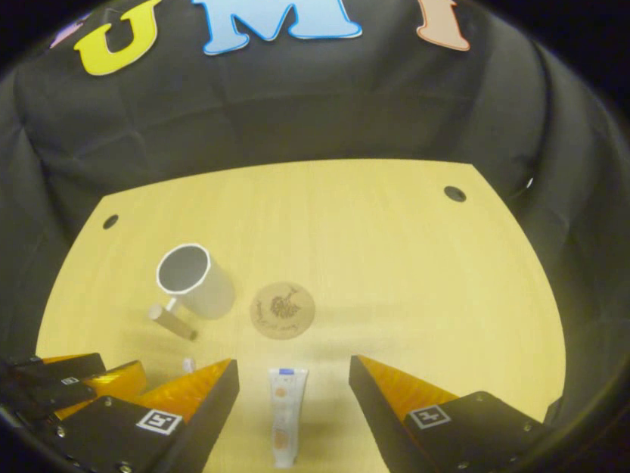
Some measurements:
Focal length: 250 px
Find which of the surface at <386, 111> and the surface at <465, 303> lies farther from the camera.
surface at <386, 111>
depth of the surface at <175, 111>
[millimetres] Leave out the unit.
479
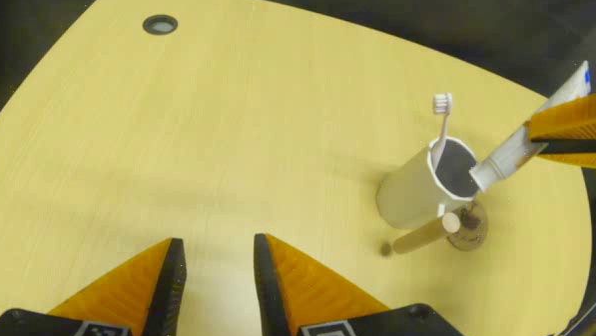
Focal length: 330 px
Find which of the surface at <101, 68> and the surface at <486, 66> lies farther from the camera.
surface at <486, 66>
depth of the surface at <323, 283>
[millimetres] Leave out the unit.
118
